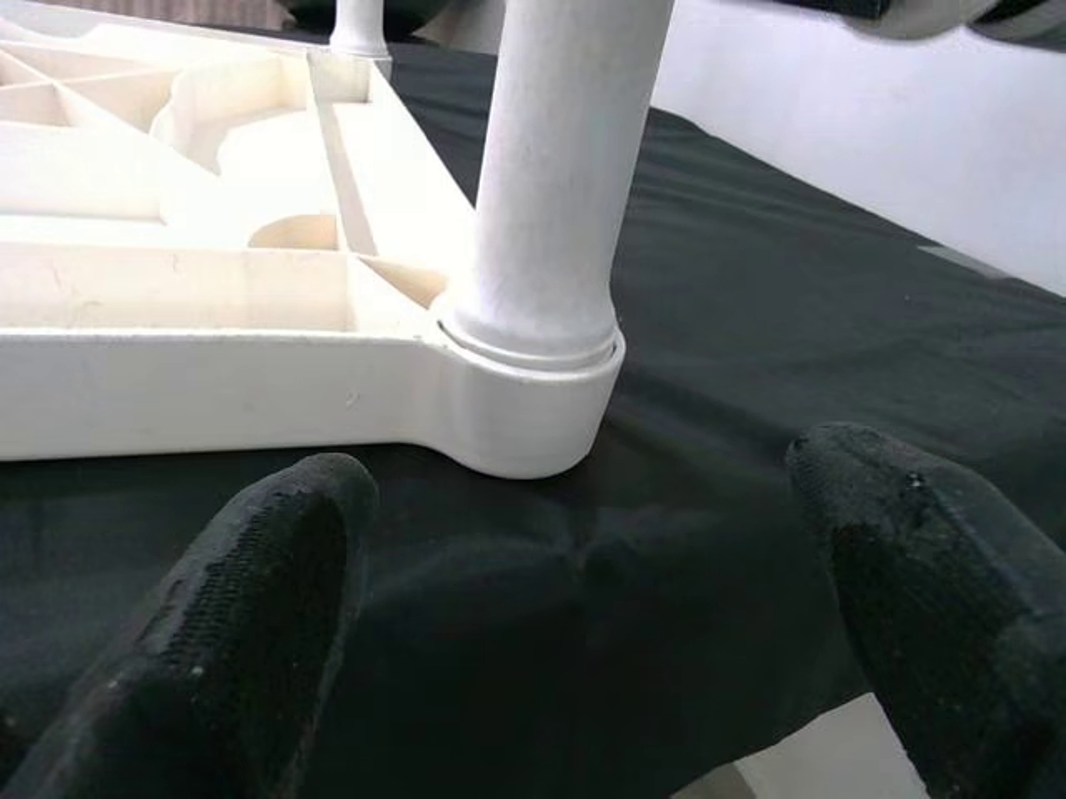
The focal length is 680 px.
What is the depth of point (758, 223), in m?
0.500
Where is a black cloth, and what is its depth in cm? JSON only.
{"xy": [612, 628], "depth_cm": 17.9}
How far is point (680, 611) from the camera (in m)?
0.189
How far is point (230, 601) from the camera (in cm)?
6.3
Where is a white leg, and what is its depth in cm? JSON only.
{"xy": [578, 59], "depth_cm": 14.4}
